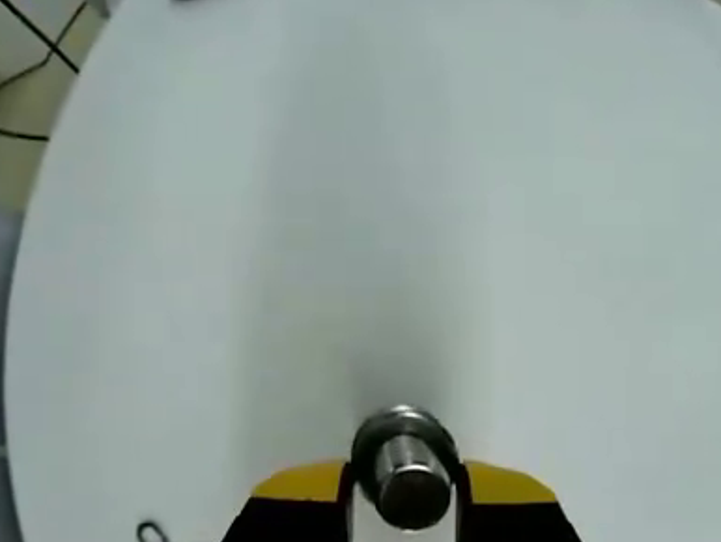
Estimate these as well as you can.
<question>Give me the depth of the surface at (667, 126). Roughly is fine.</question>
<answer>around 18 centimeters</answer>
<question>Give me the depth of the surface at (98, 428). Roughly is fine.</question>
<answer>around 15 centimeters</answer>
<question>Give me the depth of the surface at (99, 494). Roughly is fine.</question>
<answer>around 14 centimeters</answer>
